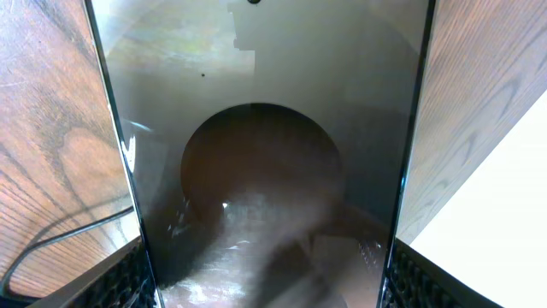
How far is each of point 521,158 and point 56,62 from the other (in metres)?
0.645

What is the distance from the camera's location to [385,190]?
0.079 m

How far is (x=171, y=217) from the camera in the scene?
0.282 ft

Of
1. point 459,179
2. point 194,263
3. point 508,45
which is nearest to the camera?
point 194,263

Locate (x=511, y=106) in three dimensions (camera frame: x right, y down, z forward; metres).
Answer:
(0.351, -0.071, 0.409)

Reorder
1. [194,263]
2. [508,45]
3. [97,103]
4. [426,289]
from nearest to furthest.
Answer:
[426,289] → [194,263] → [97,103] → [508,45]

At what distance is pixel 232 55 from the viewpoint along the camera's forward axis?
0.071 m

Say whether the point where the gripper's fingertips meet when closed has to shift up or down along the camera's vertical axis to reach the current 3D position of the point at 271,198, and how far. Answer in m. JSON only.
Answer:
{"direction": "up", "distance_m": 0.020}

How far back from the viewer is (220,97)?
74 mm

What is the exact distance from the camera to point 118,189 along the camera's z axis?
9.66 inches

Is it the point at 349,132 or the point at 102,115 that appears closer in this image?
the point at 349,132

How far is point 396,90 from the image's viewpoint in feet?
0.225

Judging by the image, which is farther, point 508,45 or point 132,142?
point 508,45

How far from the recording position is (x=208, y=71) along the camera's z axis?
2.84 inches

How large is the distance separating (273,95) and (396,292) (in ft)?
0.225

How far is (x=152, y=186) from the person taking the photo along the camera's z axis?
0.271ft

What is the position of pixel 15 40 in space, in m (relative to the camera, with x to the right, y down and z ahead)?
(-0.132, -0.058, 0.140)

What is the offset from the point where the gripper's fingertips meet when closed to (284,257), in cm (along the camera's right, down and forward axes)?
(0.4, 0.0, -0.6)

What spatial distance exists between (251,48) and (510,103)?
1.577 feet

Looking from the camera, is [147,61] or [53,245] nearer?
[147,61]

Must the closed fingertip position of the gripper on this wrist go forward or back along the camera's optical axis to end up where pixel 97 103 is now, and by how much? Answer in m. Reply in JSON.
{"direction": "forward", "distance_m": 0.085}

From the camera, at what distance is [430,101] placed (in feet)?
1.045

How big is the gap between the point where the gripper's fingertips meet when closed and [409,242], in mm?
924

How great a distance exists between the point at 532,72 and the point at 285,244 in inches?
17.45

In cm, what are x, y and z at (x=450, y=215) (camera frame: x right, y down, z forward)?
(43.6, 15.1, 68.4)

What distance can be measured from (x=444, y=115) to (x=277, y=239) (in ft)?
1.167

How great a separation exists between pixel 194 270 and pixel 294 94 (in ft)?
0.218
